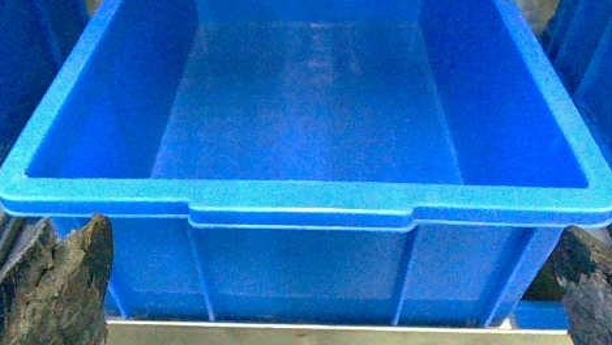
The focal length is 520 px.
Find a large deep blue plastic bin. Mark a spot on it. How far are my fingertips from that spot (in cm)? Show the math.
Where the fingertips would meet: pixel (333, 238), depth ≈ 10.0 cm
Large deep blue plastic bin: pixel (316, 118), depth ≈ 59.9 cm
Ahead = object depth − fingertip depth = 59.9 − 10.0 = 49.9 cm
Right of the fingertips ≈ 1.9 cm
Down from the fingertips ≈ -2.6 cm
Distance = √(ahead² + right² + down²) = √(49.9² + 1.9² + (-2.6)²) = 50.0 cm
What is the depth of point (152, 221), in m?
0.297
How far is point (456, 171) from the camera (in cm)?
51.7
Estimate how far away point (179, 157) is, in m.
0.552
